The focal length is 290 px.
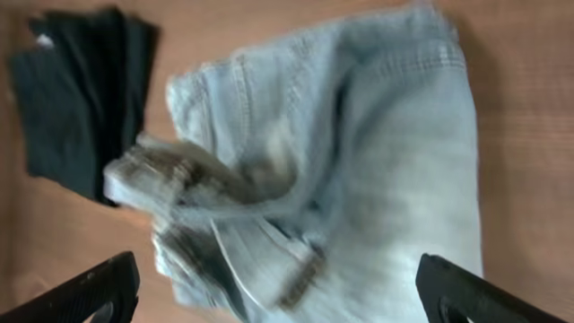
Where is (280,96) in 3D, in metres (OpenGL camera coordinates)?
(-0.003, 0.052, -0.235)

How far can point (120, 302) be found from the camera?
0.274 feet

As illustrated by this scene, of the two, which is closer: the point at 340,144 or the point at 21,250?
the point at 340,144

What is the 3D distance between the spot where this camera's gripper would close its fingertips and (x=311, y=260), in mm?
128

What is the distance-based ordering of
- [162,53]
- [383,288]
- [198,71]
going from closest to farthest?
[383,288] < [198,71] < [162,53]

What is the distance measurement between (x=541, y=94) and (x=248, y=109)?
19.8 centimetres

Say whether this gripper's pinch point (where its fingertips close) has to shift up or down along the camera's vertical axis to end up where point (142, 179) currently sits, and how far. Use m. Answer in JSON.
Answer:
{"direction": "up", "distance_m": 0.023}

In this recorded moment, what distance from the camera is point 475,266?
0.18m

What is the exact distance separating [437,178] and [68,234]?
58.5cm

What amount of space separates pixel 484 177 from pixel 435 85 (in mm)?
68

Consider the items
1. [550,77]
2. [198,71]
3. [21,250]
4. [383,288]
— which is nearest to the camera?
[550,77]

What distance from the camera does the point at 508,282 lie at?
0.18 meters

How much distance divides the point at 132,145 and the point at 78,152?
0.08 meters

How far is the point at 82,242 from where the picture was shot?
47.8 centimetres

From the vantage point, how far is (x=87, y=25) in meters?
0.36

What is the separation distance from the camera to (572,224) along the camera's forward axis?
0.17 m

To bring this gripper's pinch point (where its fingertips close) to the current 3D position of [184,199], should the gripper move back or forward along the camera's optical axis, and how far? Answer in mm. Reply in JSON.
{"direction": "forward", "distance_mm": 82}

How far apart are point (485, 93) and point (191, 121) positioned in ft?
0.79

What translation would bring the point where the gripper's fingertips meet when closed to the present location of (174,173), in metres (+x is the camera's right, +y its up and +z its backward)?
(-0.066, 0.027, -0.081)

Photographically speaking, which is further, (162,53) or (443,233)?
(162,53)

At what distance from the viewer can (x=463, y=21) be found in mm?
192

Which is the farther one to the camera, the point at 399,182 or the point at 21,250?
the point at 21,250

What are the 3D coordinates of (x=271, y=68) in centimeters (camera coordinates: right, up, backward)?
(-1.0, 7.4, -23.5)

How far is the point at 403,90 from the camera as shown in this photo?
19.9 cm

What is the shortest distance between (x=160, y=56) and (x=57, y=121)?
20.3 cm

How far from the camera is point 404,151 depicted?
20.3 cm

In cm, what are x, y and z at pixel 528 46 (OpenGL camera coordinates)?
(14.8, 6.9, -17.5)
